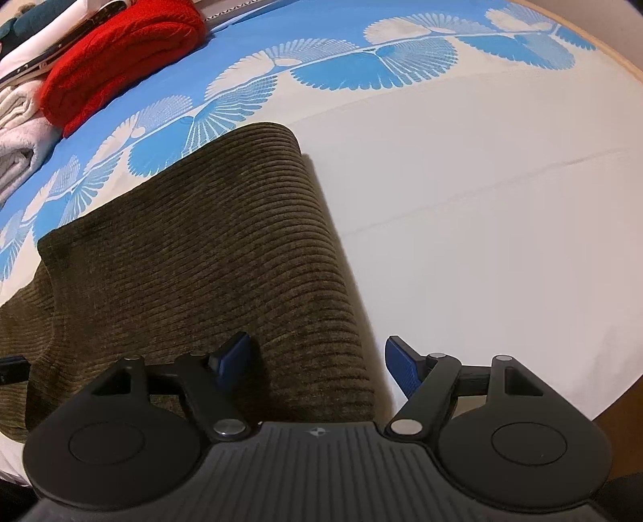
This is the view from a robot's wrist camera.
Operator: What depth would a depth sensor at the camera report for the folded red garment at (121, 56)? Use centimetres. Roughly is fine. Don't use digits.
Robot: Fifty-seven centimetres
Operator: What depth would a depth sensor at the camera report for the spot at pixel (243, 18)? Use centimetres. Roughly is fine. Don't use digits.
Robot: Seventy-five centimetres
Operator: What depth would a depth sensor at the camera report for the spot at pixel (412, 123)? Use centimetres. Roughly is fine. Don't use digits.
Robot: Thirty-one centimetres
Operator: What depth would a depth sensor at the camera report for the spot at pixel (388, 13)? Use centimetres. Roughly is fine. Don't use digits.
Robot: Fifty centimetres
